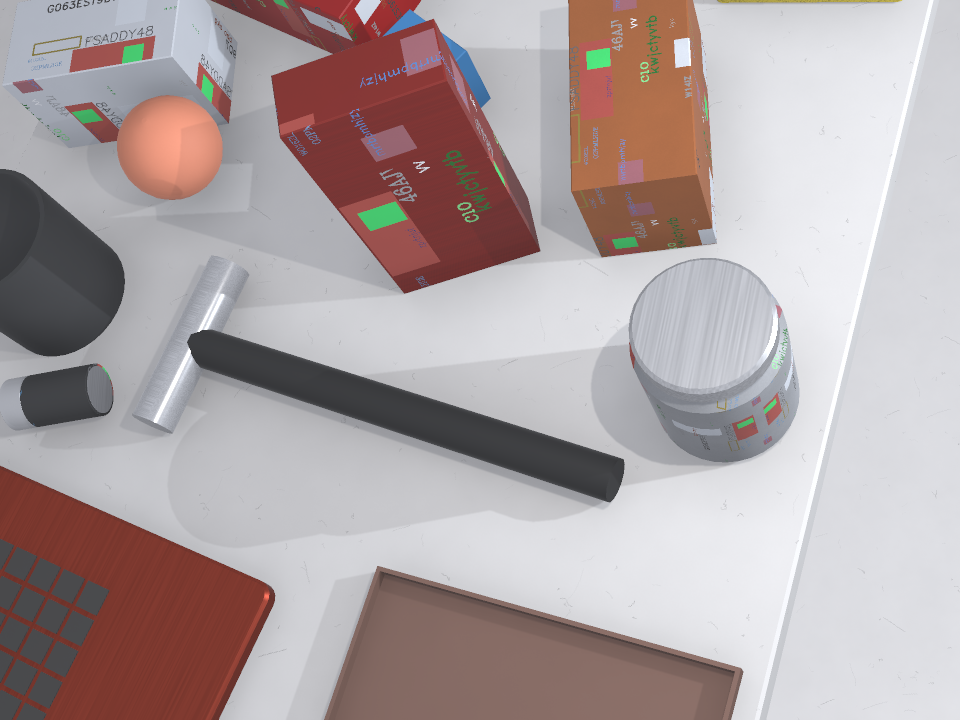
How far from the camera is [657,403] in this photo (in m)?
0.666

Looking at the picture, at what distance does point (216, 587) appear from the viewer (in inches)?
30.14

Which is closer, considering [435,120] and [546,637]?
[435,120]

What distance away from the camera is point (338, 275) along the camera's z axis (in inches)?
32.93

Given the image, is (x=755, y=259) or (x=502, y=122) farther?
(x=502, y=122)

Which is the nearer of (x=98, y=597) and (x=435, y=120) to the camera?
(x=435, y=120)

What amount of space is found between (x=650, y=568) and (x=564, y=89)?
12.19 inches

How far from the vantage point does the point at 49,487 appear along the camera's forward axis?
826mm

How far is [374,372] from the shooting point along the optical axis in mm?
803

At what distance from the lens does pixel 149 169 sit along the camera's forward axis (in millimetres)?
843

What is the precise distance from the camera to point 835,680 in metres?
1.477

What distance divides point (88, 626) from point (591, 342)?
333mm

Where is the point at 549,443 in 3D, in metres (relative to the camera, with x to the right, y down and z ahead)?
(0.038, 0.045, 0.728)

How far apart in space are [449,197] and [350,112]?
99 millimetres

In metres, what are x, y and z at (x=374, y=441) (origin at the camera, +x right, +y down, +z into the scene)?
(-0.061, 0.047, 0.786)

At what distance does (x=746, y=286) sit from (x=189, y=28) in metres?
0.422

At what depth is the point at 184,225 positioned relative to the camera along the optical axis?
0.886 m

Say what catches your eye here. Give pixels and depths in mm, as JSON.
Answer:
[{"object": "ball", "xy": [169, 147], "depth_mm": 838}]
